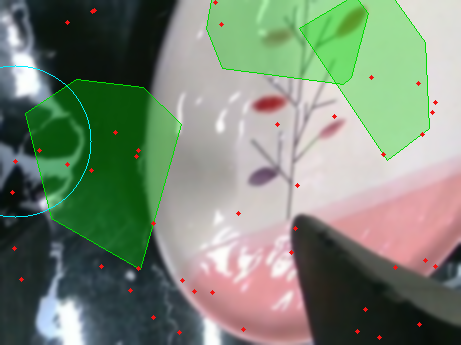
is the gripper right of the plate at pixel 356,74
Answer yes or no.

No

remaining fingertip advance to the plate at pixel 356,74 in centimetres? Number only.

6.2

